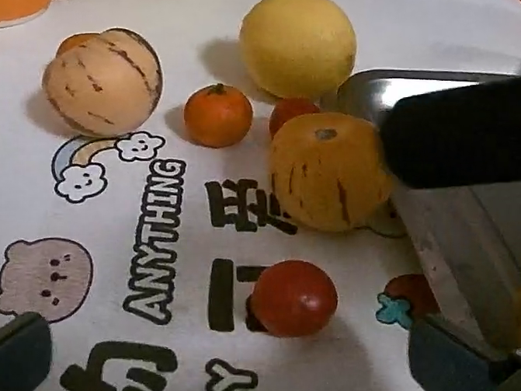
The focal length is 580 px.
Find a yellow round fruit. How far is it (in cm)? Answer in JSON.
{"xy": [300, 45], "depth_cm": 26.4}
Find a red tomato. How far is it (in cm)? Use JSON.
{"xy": [295, 294], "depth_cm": 16.5}
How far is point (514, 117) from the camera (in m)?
0.094
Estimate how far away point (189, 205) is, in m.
0.219
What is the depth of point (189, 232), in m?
0.207
